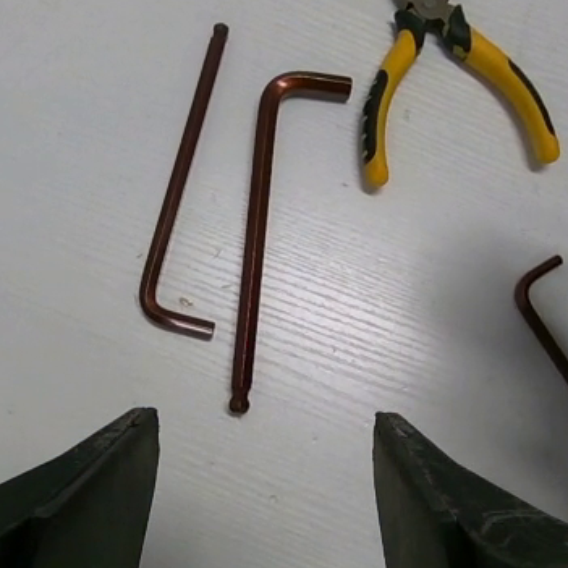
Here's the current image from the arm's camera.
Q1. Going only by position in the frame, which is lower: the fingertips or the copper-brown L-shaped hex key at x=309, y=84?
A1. The fingertips are lower in the frame.

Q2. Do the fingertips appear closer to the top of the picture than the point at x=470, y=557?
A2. Yes.

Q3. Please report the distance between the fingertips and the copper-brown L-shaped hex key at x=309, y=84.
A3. 232 mm in a straight line.

